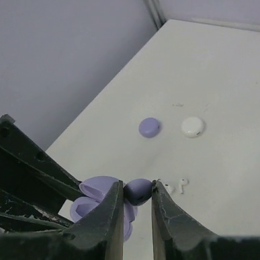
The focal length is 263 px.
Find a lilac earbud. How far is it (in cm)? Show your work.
Location: (137, 191)
Opposite edges: (138, 179), (138, 206)
Size in the image = 206 - 179 = 27 px
Physical size ≈ 1.5 cm
Depth = focal length × physical size / size in the image = 263 × 1.5 / 27 = 14.6 cm
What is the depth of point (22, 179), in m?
0.223
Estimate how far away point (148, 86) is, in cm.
69.7
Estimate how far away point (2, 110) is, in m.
0.669
